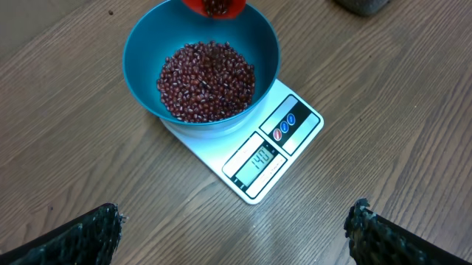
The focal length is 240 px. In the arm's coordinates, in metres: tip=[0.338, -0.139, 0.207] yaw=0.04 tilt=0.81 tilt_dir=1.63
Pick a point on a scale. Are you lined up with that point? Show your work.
Scale: pixel (249, 150)
Going straight down, the gripper lands at: (238, 219)
Gap right in the picture ≈ 0.013 m
Gap up in the picture ≈ 0.083 m
Picture right, in the arm's axes = (cos(yaw), sin(yaw)) = (cos(0.04), sin(0.04)) = (0.999, 0.040)
Picture up, in the arm's axes = (-sin(yaw), cos(yaw)) = (-0.040, 0.999)
Move = gap right × picture right + gap up × picture up = 0.013 × (0.999, 0.040) + 0.083 × (-0.040, 0.999) = (0.010, 0.083) m
New position = tip + move = (0.338, -0.139) + (0.010, 0.083) = (0.348, -0.056) m
Distance to move = √(0.010² + 0.083²) = 0.084 m
Lined up (within 0.02 m)? 0.084 ≥ 0.02, so no
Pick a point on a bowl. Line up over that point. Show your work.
Bowl: pixel (171, 26)
Going straight down, the gripper lands at: (238, 219)
Gap right in the picture ≈ -0.085 m
Gap up in the picture ≈ 0.225 m
Picture right, in the arm's axes = (cos(yaw), sin(yaw)) = (cos(0.04), sin(0.04)) = (0.999, 0.040)
Picture up, in the arm's axes = (-sin(yaw), cos(yaw)) = (-0.040, 0.999)
Move = gap right × picture right + gap up × picture up = -0.085 × (0.999, 0.040) + 0.225 × (-0.040, 0.999) = (-0.094, 0.221) m
New position = tip + move = (0.338, -0.139) + (-0.094, 0.221) = (0.244, 0.082) m
Distance to move = √((-0.094)² + 0.221²) = 0.240 m
Lined up to begin with (within 0.02 m)? 0.240 ≥ 0.02, so no
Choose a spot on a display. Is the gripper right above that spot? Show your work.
Display: pixel (261, 158)
Going straight down, the gripper lands at: (238, 219)
Gap right in the picture ≈ 0.029 m
Gap up in the picture ≈ 0.073 m
Picture right, in the arm's axes = (cos(yaw), sin(yaw)) = (cos(0.04), sin(0.04)) = (0.999, 0.040)
Picture up, in the arm's axes = (-sin(yaw), cos(yaw)) = (-0.040, 0.999)
Move = gap right × picture right + gap up × picture up = 0.029 × (0.999, 0.040) + 0.073 × (-0.040, 0.999) = (0.026, 0.074) m
New position = tip + move = (0.338, -0.139) + (0.026, 0.074) = (0.364, -0.065) m
Distance to move = √(0.026² + 0.074²) = 0.078 m
Lined up (within 0.02 m)? 0.078 ≥ 0.02, so no
